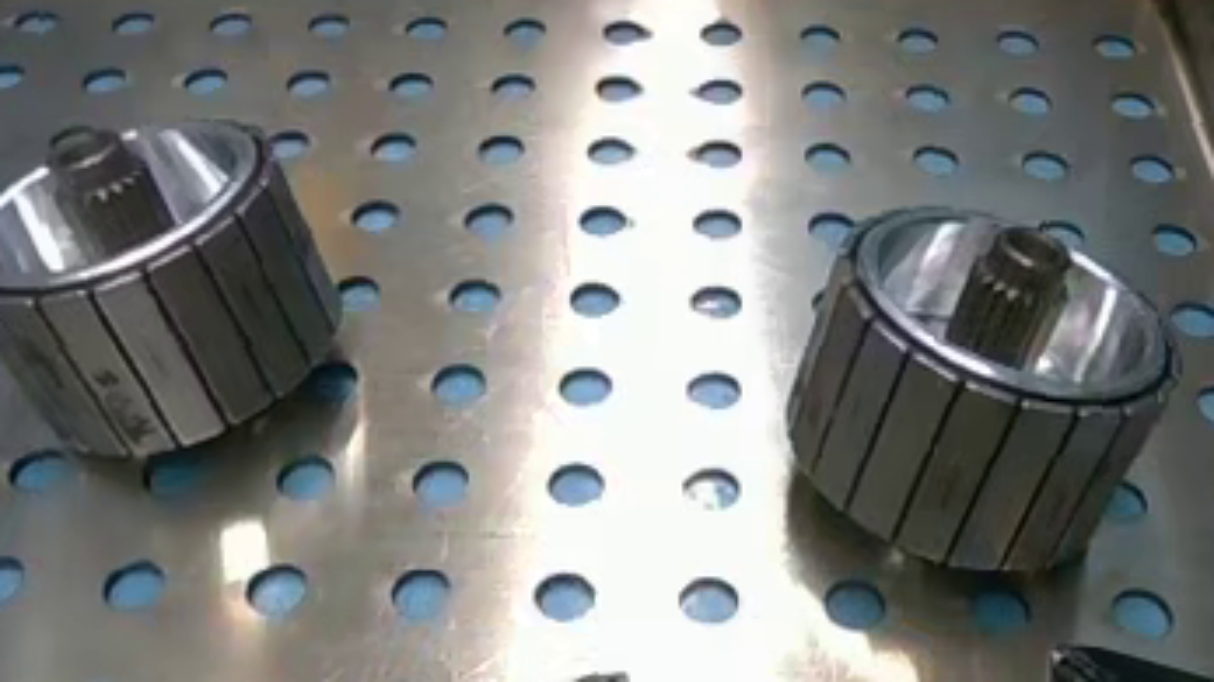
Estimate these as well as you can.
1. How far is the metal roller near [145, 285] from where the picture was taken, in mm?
153 millimeters
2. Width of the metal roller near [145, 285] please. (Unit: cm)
3.7 centimeters
